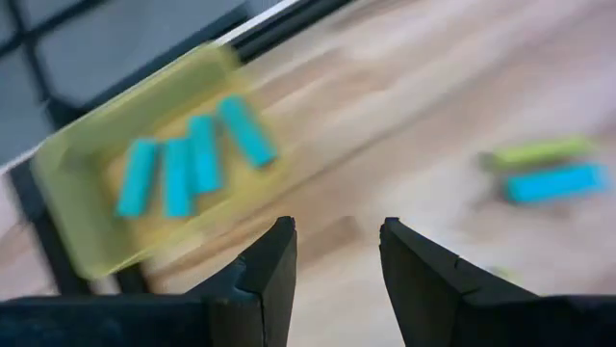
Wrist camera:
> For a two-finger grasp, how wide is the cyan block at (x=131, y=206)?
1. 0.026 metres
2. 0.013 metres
1.
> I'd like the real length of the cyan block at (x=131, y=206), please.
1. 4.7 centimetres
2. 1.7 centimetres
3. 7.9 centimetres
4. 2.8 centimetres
3.
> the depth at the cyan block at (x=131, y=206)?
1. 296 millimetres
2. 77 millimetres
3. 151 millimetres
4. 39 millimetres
1.
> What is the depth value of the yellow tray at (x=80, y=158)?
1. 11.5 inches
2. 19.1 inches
1.
